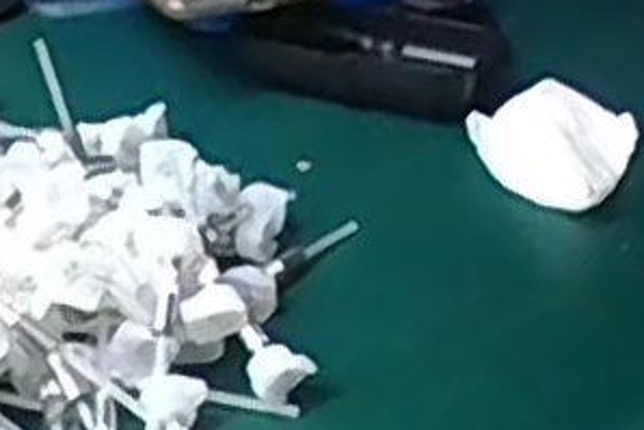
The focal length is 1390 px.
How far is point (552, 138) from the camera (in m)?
0.528
